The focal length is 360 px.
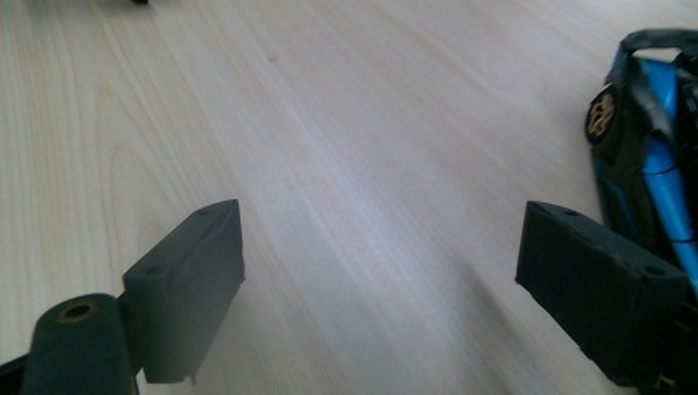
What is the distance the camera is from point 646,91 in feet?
0.40

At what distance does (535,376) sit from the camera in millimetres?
104

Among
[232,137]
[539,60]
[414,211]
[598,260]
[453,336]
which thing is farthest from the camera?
[539,60]

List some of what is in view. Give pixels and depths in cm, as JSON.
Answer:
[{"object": "car", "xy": [651, 140], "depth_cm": 11.5}]

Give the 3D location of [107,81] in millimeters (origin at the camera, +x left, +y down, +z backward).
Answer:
(119, -57, -175)

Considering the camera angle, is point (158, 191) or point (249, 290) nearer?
point (249, 290)

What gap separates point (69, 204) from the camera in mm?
137

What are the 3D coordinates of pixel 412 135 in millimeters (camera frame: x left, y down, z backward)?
(-27, -26, -152)

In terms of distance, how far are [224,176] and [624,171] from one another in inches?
5.75

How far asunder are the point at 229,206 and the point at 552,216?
0.244ft

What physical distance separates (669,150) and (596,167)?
0.091 feet

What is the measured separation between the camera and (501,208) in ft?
0.44

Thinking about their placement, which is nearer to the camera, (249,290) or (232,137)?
(249,290)

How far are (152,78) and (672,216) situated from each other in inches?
8.45

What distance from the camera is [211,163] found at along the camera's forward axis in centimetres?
14.7

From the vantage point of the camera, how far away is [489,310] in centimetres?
11.4

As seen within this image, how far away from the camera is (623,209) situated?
120 millimetres

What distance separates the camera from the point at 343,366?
0.11m
